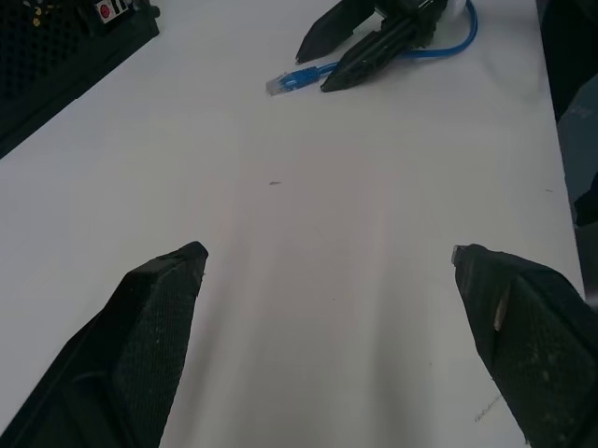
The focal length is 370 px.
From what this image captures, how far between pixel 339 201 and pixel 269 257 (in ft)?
0.17

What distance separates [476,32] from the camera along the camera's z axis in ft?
0.99

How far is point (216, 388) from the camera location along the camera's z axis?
153mm

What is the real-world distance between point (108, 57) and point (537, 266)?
1.135 feet

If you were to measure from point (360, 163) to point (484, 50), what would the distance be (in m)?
0.17

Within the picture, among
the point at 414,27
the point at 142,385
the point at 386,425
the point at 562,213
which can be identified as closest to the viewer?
the point at 142,385

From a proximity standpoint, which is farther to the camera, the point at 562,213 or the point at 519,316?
the point at 562,213

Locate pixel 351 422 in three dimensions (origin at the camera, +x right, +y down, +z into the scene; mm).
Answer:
(21, 78, 145)

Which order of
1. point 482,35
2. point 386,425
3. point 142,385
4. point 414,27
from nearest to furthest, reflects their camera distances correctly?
point 142,385, point 386,425, point 414,27, point 482,35

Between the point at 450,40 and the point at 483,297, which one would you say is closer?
the point at 483,297

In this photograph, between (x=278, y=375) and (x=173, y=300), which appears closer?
(x=173, y=300)

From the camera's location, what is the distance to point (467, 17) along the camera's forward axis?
1.052ft

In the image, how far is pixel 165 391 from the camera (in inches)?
2.95

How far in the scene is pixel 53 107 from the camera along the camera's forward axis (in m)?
0.28

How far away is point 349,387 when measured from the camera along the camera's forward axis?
0.15 metres

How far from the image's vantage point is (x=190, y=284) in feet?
0.30

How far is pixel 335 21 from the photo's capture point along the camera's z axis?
0.921 ft

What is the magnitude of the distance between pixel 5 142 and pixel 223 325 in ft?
0.71

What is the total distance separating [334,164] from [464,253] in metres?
0.14

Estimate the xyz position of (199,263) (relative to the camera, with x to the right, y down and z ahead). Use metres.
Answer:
(-0.026, 0.010, 0.098)

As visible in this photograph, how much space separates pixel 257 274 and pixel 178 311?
10.2 cm

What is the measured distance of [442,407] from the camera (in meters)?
0.15

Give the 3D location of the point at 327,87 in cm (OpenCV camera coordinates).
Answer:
(2.0, -10.0, 26.6)
